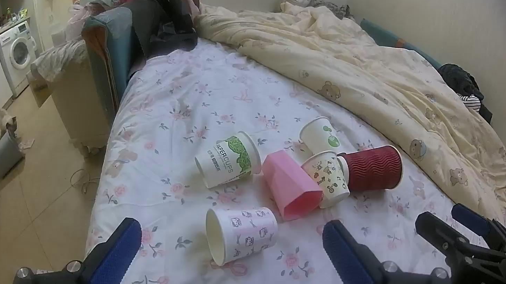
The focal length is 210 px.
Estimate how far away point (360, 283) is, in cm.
6.2
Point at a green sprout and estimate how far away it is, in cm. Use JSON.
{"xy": [321, 136], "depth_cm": 36.5}
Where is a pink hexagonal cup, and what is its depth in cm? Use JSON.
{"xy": [291, 185], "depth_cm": 27.8}
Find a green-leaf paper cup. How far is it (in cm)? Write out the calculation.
Position in the image: (228, 164)
Edge pixels: (201, 173), (256, 148)
Size in pixels = sqrt((256 - 201)^2 + (173 - 148)^2) = 60 px
Actual size ≈ 8.6 cm
Distance = focal length * actual size / size in pixels = 210 * 8.6 / 60 = 30.1 cm
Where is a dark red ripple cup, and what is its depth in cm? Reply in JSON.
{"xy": [374, 168], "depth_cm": 30.6}
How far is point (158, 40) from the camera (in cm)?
77.5
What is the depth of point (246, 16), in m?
1.082
